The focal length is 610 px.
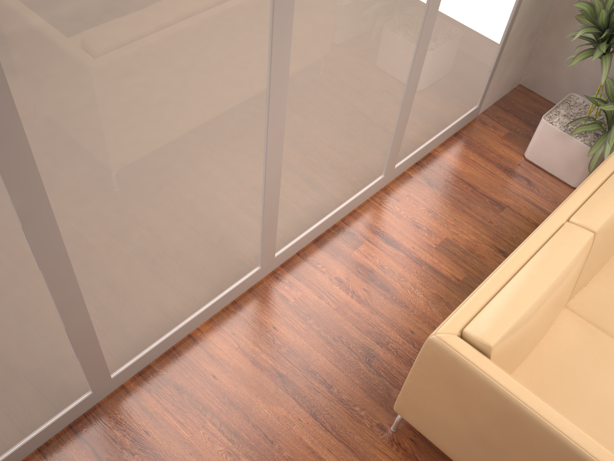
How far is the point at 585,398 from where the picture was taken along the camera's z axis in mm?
2467

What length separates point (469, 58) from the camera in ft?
12.0

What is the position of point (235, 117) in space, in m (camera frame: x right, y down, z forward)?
(-0.26, -0.41, 2.31)

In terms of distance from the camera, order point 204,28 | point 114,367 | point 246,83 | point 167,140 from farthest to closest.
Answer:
1. point 114,367
2. point 246,83
3. point 167,140
4. point 204,28

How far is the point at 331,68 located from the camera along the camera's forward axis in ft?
8.57

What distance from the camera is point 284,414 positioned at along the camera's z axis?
2749mm

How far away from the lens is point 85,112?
5.83 ft

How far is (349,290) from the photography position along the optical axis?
326cm

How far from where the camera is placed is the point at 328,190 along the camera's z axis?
3.25 metres

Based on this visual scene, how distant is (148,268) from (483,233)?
6.76 ft

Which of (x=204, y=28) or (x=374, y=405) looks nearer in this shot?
(x=204, y=28)

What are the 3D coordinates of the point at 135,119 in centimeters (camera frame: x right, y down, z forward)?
(-53, -34, 194)

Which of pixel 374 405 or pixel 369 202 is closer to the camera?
pixel 374 405

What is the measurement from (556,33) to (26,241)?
3779mm

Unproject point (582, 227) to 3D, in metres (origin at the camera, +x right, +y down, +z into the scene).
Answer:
(1.15, -0.01, 2.57)

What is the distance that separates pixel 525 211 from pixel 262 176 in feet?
6.23

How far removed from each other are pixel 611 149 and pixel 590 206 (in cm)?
108

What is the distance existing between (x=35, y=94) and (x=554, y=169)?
3299mm

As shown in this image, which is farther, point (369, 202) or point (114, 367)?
point (369, 202)

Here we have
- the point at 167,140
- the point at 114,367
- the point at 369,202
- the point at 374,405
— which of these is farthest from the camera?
the point at 369,202

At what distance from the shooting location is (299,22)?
7.50ft

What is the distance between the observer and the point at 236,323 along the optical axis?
3055mm

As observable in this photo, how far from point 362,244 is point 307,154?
817 mm
